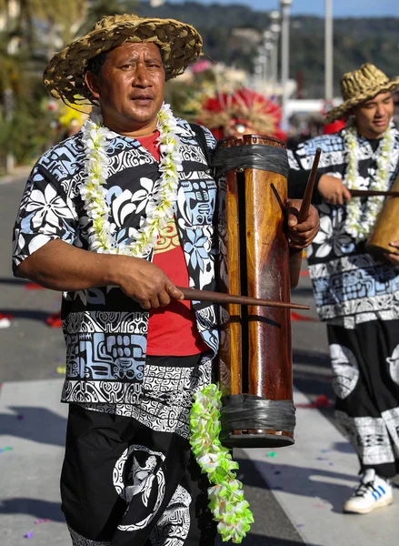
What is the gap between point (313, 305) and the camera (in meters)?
16.9

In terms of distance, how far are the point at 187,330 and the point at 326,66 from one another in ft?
146

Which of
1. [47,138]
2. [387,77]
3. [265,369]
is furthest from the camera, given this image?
[47,138]

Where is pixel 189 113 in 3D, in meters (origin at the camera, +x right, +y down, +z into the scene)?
(-0.10, -1.64, 15.74)

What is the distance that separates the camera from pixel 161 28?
5040 millimetres

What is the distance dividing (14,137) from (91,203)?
210 feet

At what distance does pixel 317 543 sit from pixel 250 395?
2.64 meters

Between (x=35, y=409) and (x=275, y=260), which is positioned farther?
(x=35, y=409)

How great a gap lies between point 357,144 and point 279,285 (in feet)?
10.5

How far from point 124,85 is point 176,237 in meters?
0.52

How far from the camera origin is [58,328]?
51.1ft

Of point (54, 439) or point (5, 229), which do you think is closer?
point (54, 439)

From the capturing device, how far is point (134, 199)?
4952 mm

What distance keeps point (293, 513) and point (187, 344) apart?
9.65 ft

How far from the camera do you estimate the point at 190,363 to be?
5.02m

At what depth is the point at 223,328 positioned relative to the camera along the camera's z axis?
4895 millimetres

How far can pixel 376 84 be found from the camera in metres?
7.80

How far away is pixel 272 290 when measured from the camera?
471cm

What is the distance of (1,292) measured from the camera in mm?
18646

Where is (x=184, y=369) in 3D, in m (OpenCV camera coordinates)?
(-0.05, 0.31, 5.00)

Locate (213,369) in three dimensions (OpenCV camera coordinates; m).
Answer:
(0.05, 0.32, 5.07)

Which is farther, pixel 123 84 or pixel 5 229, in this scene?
pixel 5 229

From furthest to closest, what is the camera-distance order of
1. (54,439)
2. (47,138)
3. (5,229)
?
(47,138), (5,229), (54,439)
